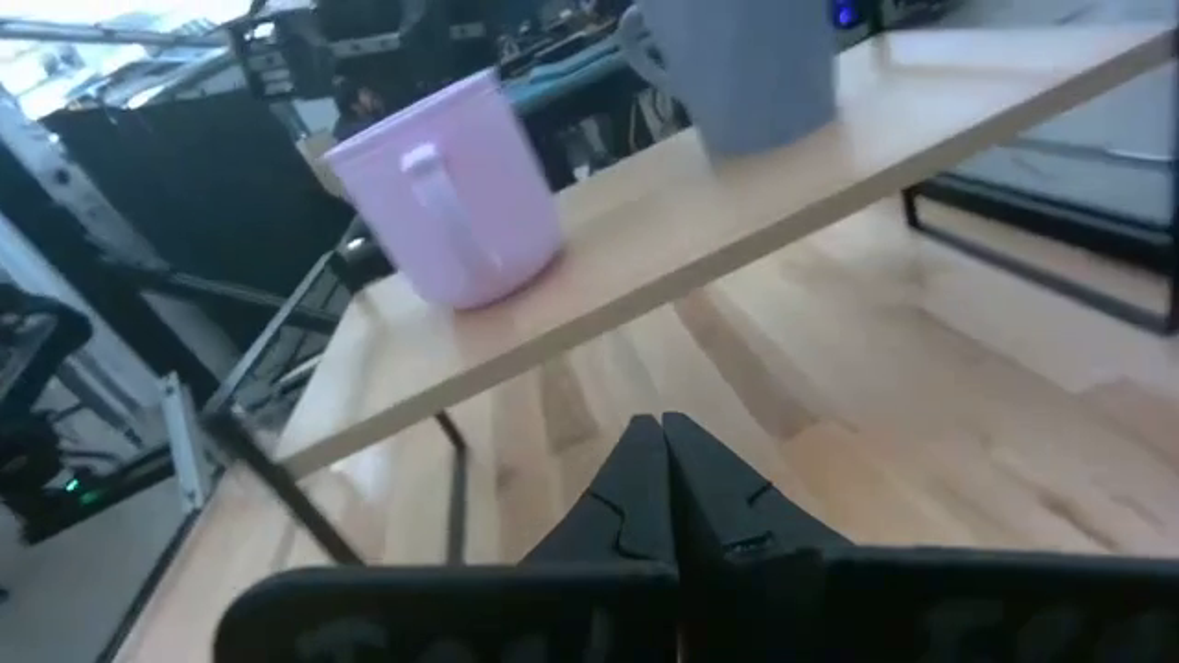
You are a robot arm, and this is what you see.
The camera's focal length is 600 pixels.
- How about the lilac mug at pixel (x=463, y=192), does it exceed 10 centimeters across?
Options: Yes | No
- No
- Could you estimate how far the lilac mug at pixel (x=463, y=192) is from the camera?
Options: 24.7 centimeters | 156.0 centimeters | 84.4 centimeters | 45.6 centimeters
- 24.7 centimeters
